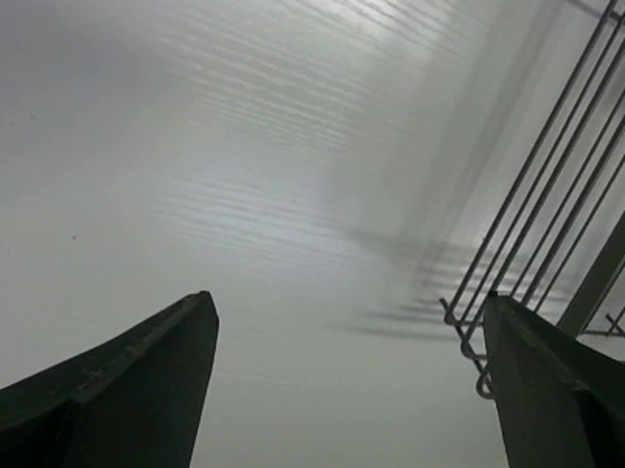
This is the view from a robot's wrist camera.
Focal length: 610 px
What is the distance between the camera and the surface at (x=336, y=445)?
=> about 16.3 in
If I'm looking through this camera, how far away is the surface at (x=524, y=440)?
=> about 4.2 in
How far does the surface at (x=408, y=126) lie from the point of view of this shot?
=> about 11.9 in
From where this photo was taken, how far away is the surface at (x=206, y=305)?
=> about 5.6 in
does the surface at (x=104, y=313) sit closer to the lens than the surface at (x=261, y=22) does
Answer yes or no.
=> no
